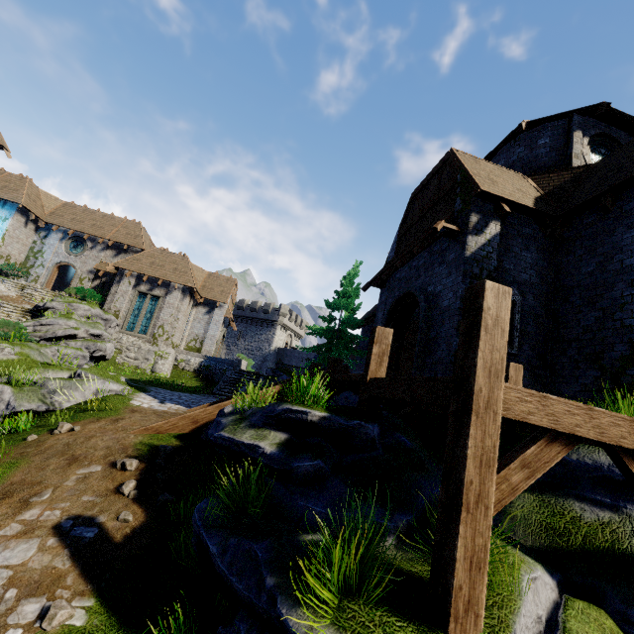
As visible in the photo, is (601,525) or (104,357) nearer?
(601,525)

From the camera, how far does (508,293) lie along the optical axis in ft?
11.2

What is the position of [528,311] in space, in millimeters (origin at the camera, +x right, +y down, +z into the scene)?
(6041, -156, 9055)

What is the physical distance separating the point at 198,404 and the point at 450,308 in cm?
1028

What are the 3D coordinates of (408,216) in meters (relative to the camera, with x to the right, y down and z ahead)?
(4.12, -4.52, 14.25)

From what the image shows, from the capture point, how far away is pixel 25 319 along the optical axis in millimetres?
20188

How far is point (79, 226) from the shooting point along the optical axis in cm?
2964

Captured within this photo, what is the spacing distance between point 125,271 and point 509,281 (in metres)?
28.2

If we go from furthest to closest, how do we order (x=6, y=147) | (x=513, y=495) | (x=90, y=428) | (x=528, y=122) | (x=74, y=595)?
(x=6, y=147) → (x=528, y=122) → (x=90, y=428) → (x=74, y=595) → (x=513, y=495)

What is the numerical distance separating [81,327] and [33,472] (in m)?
16.5

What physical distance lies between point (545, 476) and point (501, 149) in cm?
1427

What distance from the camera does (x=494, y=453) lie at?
3.02 m

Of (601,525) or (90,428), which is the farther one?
(90,428)

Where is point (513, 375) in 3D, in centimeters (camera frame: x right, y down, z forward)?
(413, 124, 665)

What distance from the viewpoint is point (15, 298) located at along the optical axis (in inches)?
888

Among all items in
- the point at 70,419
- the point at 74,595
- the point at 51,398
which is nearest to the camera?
the point at 74,595

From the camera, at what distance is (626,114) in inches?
462

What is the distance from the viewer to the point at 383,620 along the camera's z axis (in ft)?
9.11

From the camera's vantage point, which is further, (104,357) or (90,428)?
(104,357)

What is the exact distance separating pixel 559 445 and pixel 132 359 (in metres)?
28.2

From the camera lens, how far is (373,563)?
10.6 ft

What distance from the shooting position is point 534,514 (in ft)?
15.2

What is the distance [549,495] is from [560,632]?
2.13 metres
